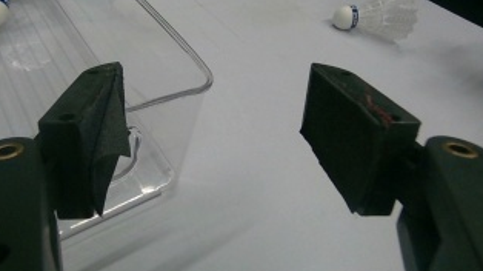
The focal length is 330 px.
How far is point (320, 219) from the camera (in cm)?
19.1
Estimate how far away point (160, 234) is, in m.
0.164
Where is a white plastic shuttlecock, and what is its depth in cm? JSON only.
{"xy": [385, 17], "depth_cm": 36.0}
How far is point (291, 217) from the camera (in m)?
0.188
